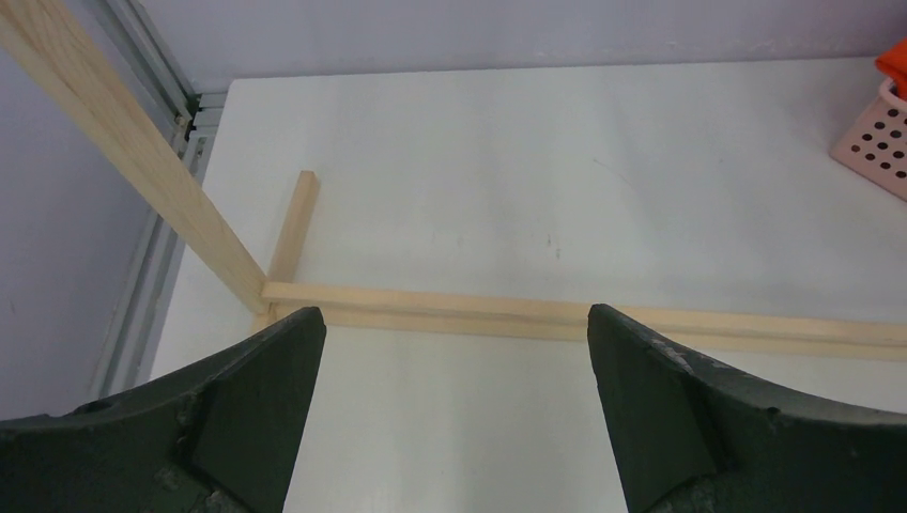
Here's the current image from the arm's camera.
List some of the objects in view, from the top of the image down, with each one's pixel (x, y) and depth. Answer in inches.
wooden frame: [43, 36]; 6.2 in
pink plastic basket: [875, 148]; 17.2 in

